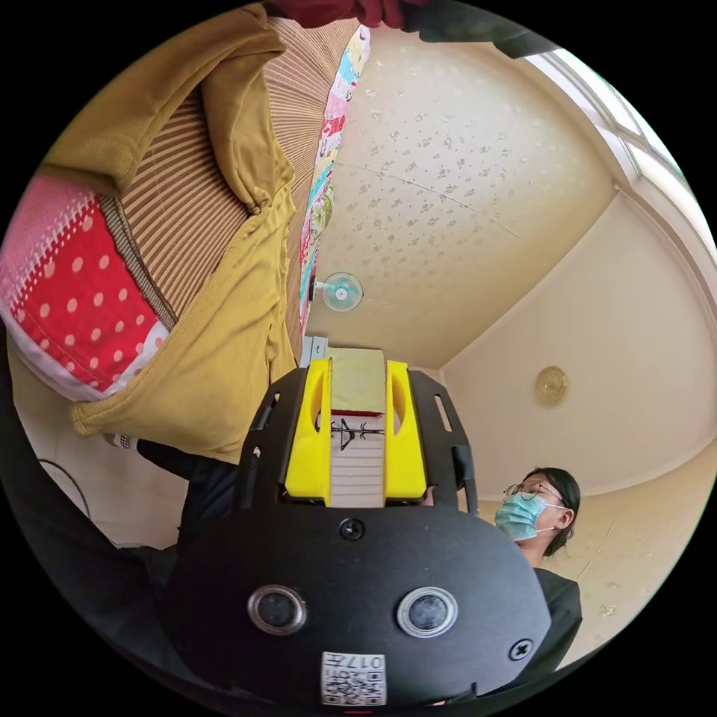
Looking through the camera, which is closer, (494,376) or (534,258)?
(534,258)

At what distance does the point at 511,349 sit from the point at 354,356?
3231 millimetres

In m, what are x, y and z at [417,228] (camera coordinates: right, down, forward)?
(0.719, -1.796, 2.348)

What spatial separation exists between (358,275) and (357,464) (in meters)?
3.54

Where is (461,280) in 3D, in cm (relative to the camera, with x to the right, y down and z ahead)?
(162.6, -141.4, 306.1)

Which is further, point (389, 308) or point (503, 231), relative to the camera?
point (389, 308)

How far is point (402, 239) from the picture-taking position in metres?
2.50

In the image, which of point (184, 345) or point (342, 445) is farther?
point (342, 445)

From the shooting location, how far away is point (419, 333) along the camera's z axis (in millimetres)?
4302

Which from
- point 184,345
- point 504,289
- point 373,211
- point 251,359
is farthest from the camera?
point 504,289

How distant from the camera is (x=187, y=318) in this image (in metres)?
0.26

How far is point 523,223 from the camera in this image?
6.567 ft

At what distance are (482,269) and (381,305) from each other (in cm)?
182.7

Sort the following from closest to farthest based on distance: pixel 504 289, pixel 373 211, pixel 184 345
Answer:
pixel 184 345 → pixel 373 211 → pixel 504 289

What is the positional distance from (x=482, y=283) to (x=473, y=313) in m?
0.75

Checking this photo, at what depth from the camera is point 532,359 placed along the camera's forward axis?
2997mm

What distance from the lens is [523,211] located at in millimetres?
1849

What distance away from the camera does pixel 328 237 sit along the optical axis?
244.2 cm

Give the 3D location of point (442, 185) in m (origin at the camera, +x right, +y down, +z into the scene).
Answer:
(0.924, -2.095, 1.789)

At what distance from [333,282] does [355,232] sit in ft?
2.41

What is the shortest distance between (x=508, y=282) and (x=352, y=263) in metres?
2.67

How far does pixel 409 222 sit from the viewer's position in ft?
7.43

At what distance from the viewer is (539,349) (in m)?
2.87
